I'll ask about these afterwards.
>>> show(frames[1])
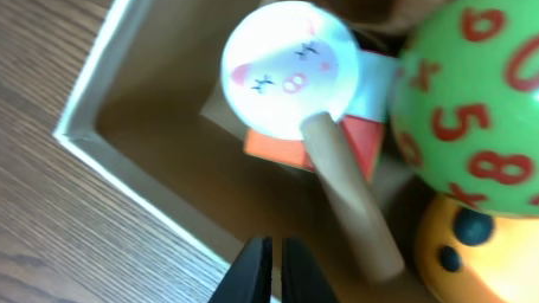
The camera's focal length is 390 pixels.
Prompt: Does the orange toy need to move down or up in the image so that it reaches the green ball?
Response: Up.

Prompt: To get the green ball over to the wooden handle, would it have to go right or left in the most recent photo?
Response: Left.

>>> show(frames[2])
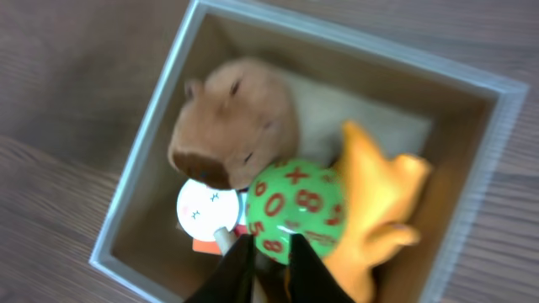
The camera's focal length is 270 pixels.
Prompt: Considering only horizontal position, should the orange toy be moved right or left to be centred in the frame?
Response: Left.

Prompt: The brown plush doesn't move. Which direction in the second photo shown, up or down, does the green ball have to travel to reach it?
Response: Up.

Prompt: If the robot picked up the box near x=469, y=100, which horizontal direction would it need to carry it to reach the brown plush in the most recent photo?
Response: Left.

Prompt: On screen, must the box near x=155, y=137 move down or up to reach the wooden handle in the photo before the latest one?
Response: Down.

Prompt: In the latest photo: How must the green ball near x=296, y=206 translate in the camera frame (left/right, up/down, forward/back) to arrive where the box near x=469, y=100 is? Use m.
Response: Right: 0.101 meters, up: 0.058 meters, forward: 0.011 meters.

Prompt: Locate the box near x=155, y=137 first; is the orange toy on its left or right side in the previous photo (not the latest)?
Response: Right.

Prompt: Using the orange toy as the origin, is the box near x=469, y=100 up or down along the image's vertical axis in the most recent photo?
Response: Up.

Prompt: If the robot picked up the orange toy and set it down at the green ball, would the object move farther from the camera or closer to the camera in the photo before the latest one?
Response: Closer.

